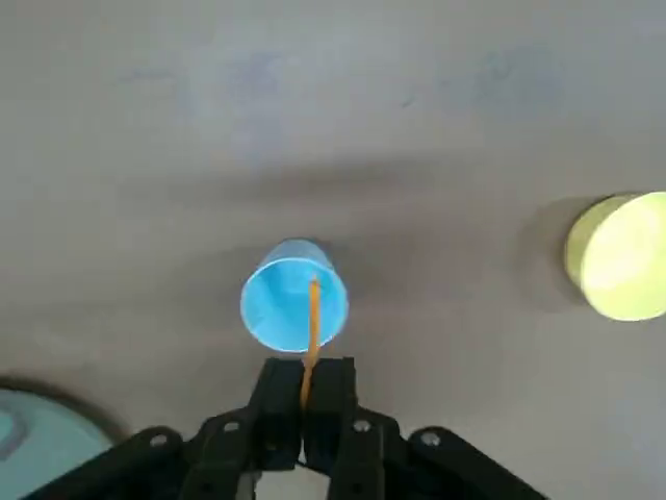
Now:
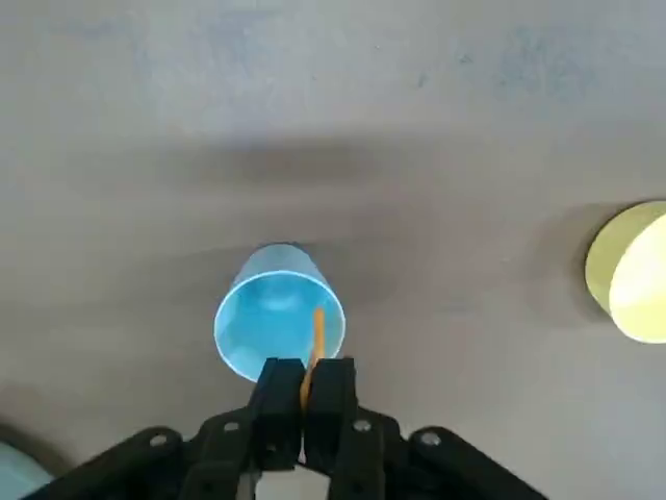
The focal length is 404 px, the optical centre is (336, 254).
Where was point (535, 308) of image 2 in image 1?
[522, 293]
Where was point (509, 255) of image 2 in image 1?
[494, 246]
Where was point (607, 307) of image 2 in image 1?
[581, 288]
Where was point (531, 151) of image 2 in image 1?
[507, 155]
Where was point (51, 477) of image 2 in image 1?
[110, 441]
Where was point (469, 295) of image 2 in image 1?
[461, 281]
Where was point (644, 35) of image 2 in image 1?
[597, 55]
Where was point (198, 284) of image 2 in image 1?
[229, 275]
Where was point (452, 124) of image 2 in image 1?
[436, 135]
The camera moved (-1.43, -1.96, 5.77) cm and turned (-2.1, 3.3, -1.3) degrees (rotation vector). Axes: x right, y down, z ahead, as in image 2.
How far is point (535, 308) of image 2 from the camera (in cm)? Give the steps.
Same point in image 1: (522, 293)
Lens distortion: small
With the camera's turn undone = (522, 293) rotated by (2.1, -3.3, 1.3) degrees = (493, 281)
Disparity in x = 493 - 535 = -42 px
Pixels from centre = 493 - 336 = 157 px
Depth = (focal length * move right - pixels from centre * move ahead) / disparity = (404 * (-1.43) - 157 * 5.77) / (-42) = (-577.72 - 905.89) / (-42) = -1483.61 / (-42) = 35.3 cm
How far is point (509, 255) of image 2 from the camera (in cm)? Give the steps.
Same point in image 1: (494, 246)
Lens distortion: small
With the camera's turn undone = (494, 246) rotated by (2.1, -3.3, 1.3) degrees = (468, 235)
Disparity in x = 468 - 509 = -41 px
Pixels from centre = 468 - 336 = 132 px
Depth = (focal length * move right - pixels from centre * move ahead) / disparity = (404 * (-1.43) - 132 * 5.77) / (-41) = (-577.72 - 761.64) / (-41) = -1339.36 / (-41) = 32.7 cm
